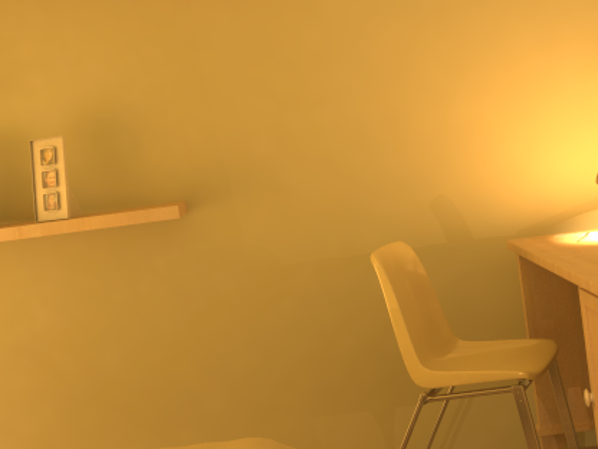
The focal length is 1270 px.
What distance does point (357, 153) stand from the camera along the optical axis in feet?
13.8

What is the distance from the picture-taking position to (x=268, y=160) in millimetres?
4216

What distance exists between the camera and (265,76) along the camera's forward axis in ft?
13.8

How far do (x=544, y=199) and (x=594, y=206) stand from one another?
164 millimetres

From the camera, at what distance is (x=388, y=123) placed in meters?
4.21

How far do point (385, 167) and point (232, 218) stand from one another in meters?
0.53

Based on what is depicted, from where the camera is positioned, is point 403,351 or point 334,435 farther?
point 334,435

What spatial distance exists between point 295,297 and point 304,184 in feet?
1.23

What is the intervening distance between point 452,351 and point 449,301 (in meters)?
0.38

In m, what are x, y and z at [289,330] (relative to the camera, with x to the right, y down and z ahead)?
(-0.03, 0.35, 4.26)

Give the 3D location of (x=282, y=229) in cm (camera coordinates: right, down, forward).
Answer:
(-6, 2, 423)

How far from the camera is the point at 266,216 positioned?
4229mm

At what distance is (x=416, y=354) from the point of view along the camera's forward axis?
3538 mm

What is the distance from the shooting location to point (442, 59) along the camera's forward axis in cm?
420

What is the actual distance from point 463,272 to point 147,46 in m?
1.28

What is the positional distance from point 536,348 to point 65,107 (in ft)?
5.59

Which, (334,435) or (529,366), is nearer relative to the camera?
(529,366)

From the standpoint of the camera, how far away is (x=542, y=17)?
165 inches

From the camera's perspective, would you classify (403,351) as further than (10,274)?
No

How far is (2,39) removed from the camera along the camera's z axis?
4189 millimetres

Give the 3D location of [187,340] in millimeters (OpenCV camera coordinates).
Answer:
(-373, 387, 4259)
